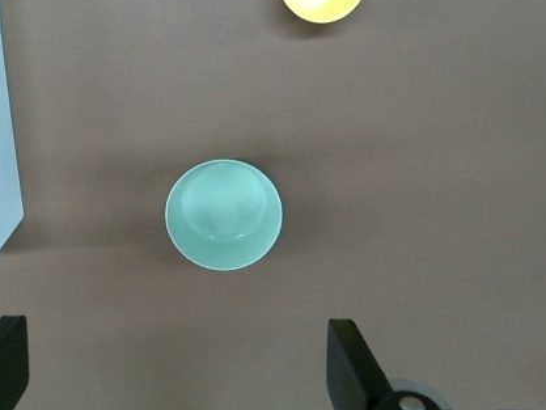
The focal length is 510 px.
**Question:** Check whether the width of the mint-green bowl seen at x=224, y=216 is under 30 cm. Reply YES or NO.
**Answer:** YES

